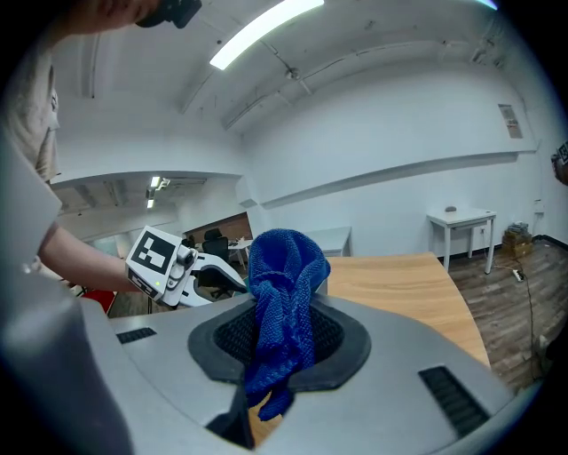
Q1. Quick sanity check: the surface at x=230, y=215 more than 3 m out from the camera?
A1. yes

Q2. depth from camera for the surface at x=190, y=256
No need to be exact.
A2. 0.2 m

Q3. Determine whether the surface at x=284, y=205 is positioned at a distance of less than 6 m from the camera.
A3. yes

